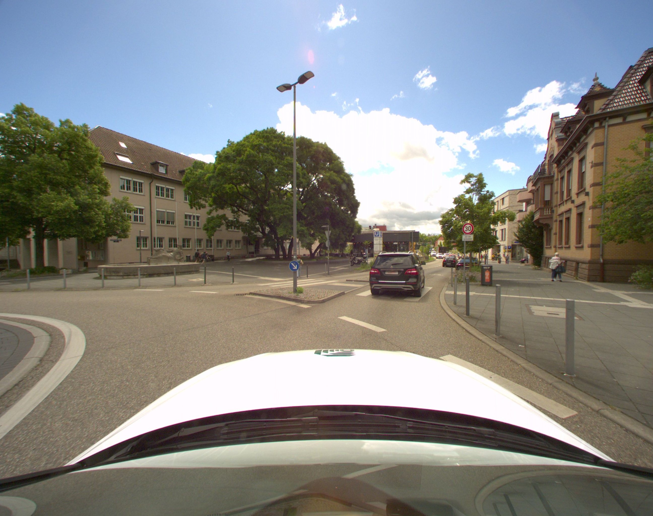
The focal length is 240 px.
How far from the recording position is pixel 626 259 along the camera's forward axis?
1307cm

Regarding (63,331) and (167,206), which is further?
(167,206)

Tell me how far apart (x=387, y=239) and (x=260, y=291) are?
122 ft

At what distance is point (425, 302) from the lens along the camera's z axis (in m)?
8.26

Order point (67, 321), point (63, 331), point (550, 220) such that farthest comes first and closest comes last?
point (550, 220)
point (67, 321)
point (63, 331)

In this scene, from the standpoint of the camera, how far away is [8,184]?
55.0 ft

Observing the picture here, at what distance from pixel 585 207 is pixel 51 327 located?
23.8 metres

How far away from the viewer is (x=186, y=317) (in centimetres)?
639

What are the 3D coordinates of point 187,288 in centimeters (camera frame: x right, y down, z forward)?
(-726, 160, 1237)

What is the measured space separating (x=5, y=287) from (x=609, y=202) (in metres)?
29.4

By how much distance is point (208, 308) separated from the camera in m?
7.54

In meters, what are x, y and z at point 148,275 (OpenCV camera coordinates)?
(-11.80, 1.21, 15.78)

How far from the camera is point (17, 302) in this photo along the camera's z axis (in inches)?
341

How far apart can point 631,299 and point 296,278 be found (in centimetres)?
1576

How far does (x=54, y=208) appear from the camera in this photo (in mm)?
16149

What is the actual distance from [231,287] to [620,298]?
15.6 metres

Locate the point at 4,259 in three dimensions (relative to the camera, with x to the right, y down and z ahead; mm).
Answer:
(-51741, 425, 38726)

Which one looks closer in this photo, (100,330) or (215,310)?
(100,330)

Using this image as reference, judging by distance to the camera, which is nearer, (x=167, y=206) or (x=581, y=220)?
(x=581, y=220)

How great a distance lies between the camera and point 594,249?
45.0ft

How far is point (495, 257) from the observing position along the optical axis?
5923 centimetres

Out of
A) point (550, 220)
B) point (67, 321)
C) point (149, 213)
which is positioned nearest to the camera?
point (67, 321)

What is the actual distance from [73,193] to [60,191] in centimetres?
85
